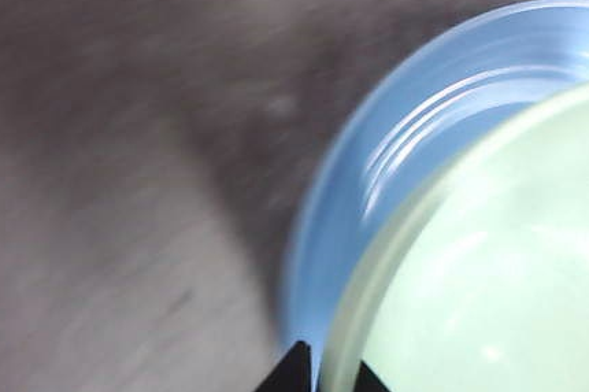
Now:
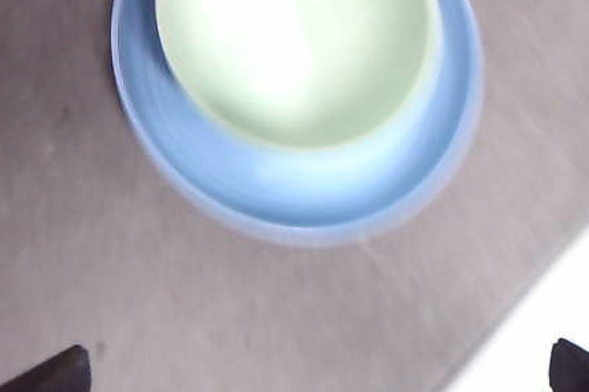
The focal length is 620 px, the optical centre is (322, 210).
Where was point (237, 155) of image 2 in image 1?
out of view
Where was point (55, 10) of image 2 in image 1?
[217, 138]
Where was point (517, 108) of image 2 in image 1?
out of view
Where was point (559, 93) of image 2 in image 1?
out of view
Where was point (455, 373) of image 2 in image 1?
out of view
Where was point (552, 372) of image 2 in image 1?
on the gripper
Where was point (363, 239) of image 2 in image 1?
out of view
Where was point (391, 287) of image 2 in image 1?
out of view
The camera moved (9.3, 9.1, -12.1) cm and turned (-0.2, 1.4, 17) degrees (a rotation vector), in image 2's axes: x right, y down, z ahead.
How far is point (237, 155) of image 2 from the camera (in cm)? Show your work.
Same point in image 1: out of view, so can't triangulate
Depth by eye ≈ 33.8 cm
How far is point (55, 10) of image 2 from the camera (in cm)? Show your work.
Same point in image 1: (217, 138)
Lens distortion: small
Corrected for the turn = (217, 138) rotated by (0.2, -1.4, -17) degrees = (185, 172)
Shift in y = 172 − 10 = 162 px
Pixels from centre = 172 − 210 = -38 px
Depth = (focal length × move down − pixels from centre × move ahead) ÷ shift = (620 × 9.1 − (-38) × (-12.1)) ÷ 162 = (5642 − 459.8) ÷ 162 = 5182.2 ÷ 162 = 32.0 cm
